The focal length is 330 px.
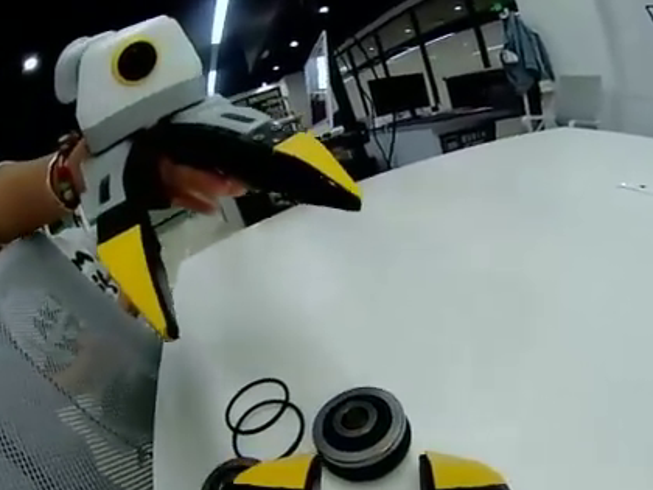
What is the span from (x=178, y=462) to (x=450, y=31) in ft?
14.024

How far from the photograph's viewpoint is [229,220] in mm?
4056

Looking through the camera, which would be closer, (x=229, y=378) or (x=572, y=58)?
(x=229, y=378)

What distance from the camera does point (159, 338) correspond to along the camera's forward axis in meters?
0.318

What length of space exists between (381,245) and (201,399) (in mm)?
226

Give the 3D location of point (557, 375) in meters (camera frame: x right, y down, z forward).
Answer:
(0.114, 0.061, 0.124)

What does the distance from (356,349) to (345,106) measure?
0.732 metres

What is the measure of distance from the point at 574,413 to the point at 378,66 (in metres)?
5.108

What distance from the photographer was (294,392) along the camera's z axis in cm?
18.0

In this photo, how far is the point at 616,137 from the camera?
0.596 m

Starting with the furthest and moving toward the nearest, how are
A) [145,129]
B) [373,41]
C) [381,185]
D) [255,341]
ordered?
[373,41] > [381,185] > [255,341] > [145,129]

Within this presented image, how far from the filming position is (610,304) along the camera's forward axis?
0.149 metres

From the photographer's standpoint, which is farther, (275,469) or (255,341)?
(255,341)

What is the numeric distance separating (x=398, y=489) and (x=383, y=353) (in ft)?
0.294

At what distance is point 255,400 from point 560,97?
8.215 feet

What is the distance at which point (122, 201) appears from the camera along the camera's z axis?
0.130m

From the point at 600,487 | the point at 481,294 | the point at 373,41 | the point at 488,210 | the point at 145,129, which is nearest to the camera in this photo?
the point at 600,487

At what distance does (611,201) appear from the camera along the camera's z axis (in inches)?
10.82

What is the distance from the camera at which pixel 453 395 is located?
5.51 inches

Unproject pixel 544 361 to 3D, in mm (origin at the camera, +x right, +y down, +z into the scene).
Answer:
(113, 57, 135)

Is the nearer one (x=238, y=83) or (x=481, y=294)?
(x=481, y=294)

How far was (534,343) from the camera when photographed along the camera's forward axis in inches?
5.91

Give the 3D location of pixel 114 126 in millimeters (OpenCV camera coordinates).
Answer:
(-116, -70, 146)
